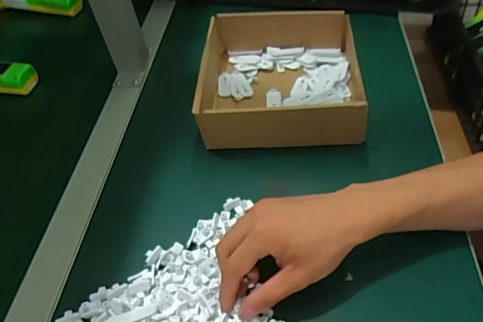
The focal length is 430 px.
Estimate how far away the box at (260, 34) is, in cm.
56.8
